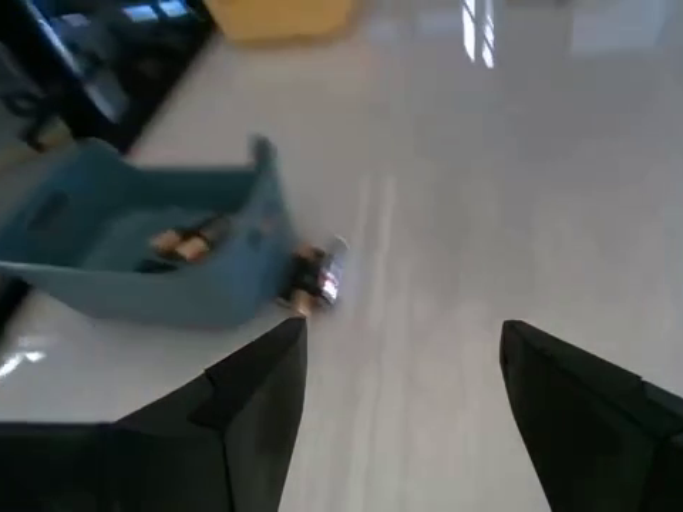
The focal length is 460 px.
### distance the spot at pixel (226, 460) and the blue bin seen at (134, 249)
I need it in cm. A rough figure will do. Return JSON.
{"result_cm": 27}

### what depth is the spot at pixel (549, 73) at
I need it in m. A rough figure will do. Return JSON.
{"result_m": 0.34}

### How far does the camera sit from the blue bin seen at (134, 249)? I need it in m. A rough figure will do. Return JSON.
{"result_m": 0.30}

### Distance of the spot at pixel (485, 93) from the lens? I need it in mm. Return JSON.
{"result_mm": 343}

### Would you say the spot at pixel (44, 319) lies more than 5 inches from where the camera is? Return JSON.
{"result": true}

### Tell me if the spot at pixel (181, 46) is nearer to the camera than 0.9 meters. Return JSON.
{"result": true}

